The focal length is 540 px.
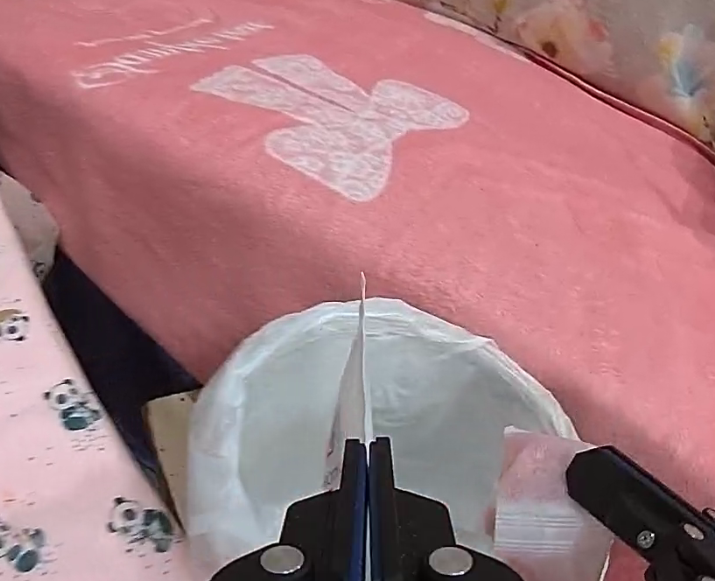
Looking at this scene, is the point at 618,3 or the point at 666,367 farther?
the point at 618,3

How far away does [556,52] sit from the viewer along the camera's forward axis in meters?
0.850

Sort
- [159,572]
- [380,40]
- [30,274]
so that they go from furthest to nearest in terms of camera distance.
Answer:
[380,40], [30,274], [159,572]

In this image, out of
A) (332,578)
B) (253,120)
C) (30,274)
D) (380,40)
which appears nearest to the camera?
(332,578)

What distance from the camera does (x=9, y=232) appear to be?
1.140ft

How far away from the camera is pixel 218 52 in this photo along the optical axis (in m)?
0.545

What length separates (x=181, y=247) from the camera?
0.458 metres

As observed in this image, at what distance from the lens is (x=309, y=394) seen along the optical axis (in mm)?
383

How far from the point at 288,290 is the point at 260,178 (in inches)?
3.50

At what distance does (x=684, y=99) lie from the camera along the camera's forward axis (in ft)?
2.510

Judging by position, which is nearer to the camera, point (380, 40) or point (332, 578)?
point (332, 578)

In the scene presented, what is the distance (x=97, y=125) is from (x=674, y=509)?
497 millimetres

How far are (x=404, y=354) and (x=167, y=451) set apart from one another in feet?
0.932

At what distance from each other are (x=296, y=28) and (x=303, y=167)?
0.351 m

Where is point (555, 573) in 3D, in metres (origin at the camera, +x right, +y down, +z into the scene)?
(0.066, 0.095, 0.154)

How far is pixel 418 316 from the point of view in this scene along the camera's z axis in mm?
368

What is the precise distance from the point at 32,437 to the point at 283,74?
43.3 centimetres

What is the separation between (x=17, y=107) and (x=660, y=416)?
0.689 meters

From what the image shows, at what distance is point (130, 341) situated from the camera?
62.3 cm

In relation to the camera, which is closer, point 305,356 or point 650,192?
point 305,356

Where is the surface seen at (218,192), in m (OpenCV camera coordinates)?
(-0.109, -0.078, 0.410)

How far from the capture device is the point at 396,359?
1.265 feet

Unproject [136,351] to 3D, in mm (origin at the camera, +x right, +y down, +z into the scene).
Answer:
(-275, 73, 627)
